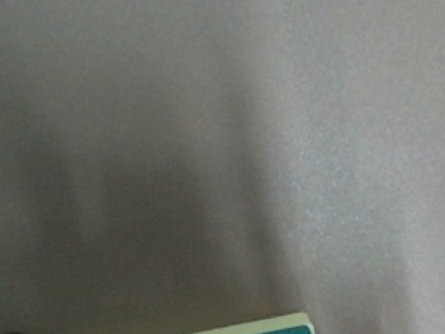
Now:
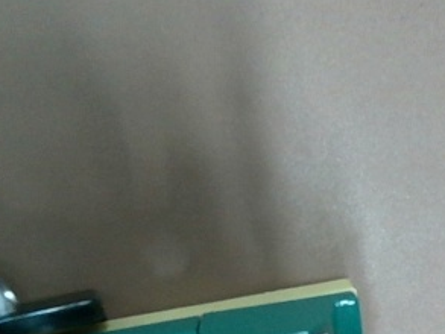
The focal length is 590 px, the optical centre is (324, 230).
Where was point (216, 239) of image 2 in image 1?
[157, 272]
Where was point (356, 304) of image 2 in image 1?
out of view
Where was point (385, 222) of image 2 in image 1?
[343, 248]
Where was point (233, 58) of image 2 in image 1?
[171, 74]
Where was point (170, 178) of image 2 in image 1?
[104, 206]
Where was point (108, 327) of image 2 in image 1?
out of view
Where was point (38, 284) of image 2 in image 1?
out of view
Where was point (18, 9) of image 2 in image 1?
out of view
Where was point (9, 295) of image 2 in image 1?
out of view
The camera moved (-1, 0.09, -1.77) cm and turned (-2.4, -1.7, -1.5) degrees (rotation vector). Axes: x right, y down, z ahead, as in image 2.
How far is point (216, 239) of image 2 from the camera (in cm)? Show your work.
In image 1: (157, 272)
Lens distortion: small
With the camera's turn undone = (157, 272) rotated by (2.4, 1.7, 1.5) degrees = (175, 243)
Shift in x = 175 - 216 = -41 px
Pixels from centre = 175 - 324 = -149 px
Depth = (focal length * move right - pixels from centre * move ahead) / shift = (590 * (-1) - (-149) * (-1.77)) / (-41) = (-590 - 263.73) / (-41) = -853.73 / (-41) = 20.8 cm
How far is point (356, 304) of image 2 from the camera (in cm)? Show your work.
In image 1: out of view, so can't triangulate
Estimated depth ~ 19.2 cm
